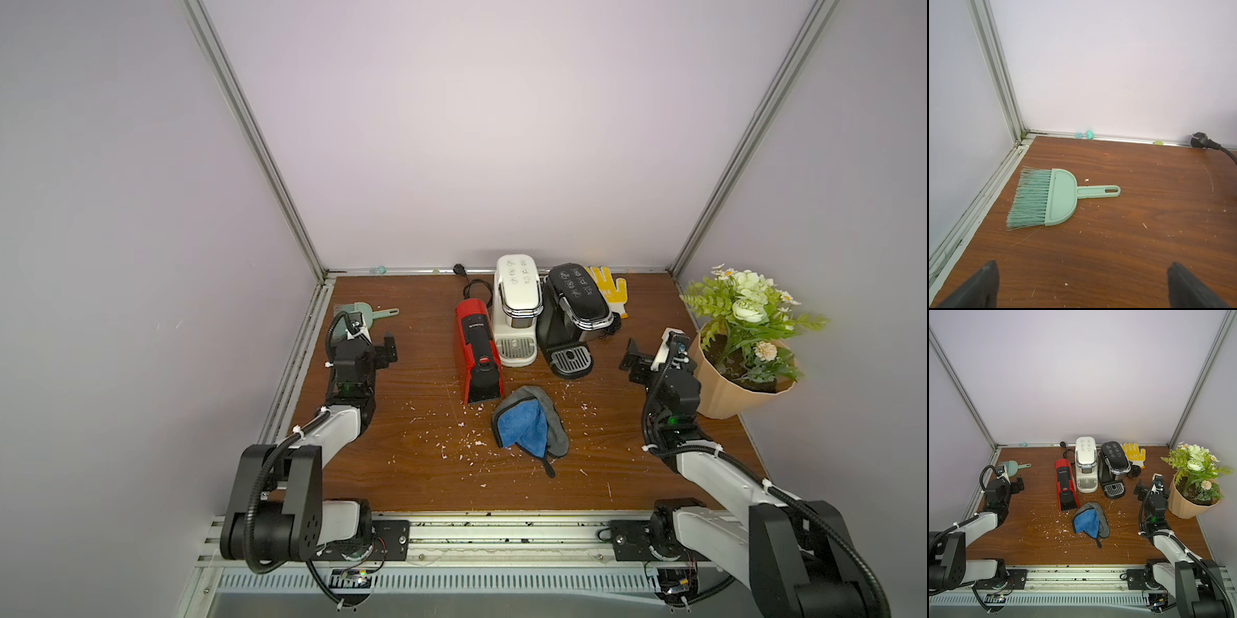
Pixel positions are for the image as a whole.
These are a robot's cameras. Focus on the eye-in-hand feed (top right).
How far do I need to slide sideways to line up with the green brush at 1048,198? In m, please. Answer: left 0.056 m
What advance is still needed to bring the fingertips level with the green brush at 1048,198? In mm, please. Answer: 178 mm
